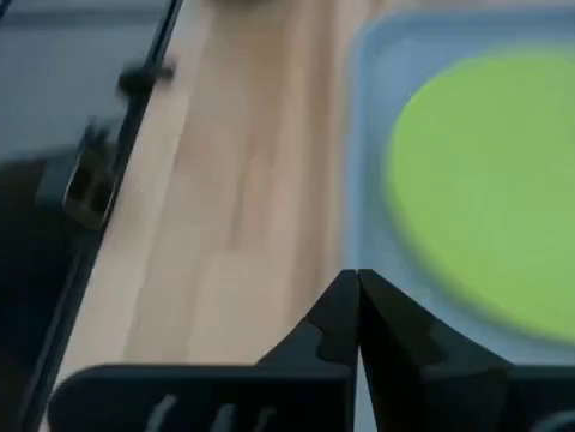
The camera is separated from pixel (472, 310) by 250 millimetres.
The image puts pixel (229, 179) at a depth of 338 millimetres.
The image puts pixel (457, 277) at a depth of 242 millimetres.
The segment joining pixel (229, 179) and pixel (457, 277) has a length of 198 millimetres.
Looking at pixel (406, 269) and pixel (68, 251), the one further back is pixel (68, 251).
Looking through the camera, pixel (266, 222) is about 311 millimetres away.
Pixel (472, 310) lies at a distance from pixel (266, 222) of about 163 millimetres.
